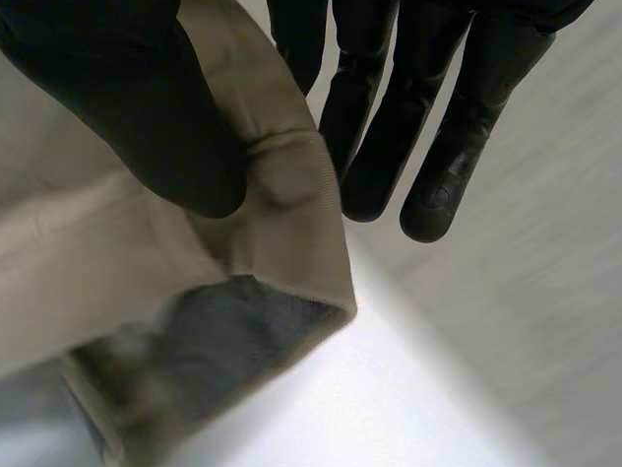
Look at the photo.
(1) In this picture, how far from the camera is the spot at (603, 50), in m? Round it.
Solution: Close to 0.48 m.
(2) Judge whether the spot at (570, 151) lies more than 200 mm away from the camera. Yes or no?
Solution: Yes.
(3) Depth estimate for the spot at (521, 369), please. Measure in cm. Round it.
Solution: About 55 cm.
